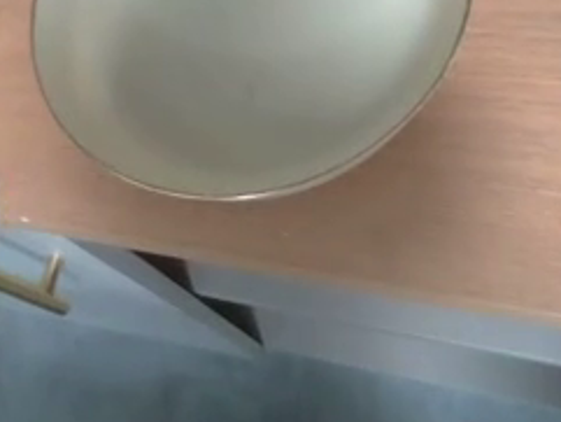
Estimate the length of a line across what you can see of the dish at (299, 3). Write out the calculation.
True size ≈ 14.7 cm
Edges: (36, 3), (469, 3)
Size in the image = 469 - 36 = 433 px
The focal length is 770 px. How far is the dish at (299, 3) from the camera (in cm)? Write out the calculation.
Distance = focal length * true size / size in the image = 770 * 14.7 / 433 = 26.1 cm
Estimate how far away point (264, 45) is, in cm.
27.2
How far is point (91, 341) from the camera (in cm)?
107.6
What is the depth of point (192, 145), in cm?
26.2
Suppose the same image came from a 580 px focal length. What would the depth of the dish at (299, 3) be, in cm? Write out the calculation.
Distance = focal length * true size / size in the image = 580 * 14.7 / 433 = 19.7 cm
